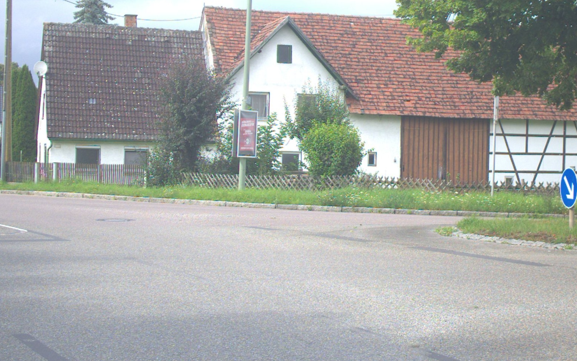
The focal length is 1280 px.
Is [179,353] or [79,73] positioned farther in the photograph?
[79,73]

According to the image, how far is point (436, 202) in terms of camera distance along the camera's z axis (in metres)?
30.2

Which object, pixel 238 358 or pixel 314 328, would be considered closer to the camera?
pixel 238 358

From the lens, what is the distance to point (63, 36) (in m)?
58.0

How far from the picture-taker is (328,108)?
46130mm

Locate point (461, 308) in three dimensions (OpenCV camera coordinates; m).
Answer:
(1.59, 1.17, 11.77)

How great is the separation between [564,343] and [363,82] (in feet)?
160

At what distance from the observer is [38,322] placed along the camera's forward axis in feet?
34.9

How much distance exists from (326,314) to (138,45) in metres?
48.3

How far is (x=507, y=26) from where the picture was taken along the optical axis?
2201cm

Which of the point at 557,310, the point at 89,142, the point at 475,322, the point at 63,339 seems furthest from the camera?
the point at 89,142

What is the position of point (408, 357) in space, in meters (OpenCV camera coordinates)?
(0.86, 1.26, 9.14)

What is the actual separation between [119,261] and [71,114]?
40.0 m

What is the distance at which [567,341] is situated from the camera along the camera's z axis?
9.86 metres

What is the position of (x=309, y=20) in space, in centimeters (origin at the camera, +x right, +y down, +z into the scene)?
(98, -754, 6085)

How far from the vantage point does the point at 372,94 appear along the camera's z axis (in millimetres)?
57847

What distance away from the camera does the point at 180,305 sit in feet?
38.7

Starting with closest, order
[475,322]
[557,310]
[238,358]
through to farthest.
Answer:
[238,358]
[475,322]
[557,310]

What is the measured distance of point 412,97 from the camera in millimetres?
58408

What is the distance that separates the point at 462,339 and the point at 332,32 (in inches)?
2014

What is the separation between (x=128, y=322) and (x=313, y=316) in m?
1.61

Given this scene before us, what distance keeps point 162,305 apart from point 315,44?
1808 inches

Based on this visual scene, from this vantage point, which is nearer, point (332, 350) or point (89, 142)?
point (332, 350)
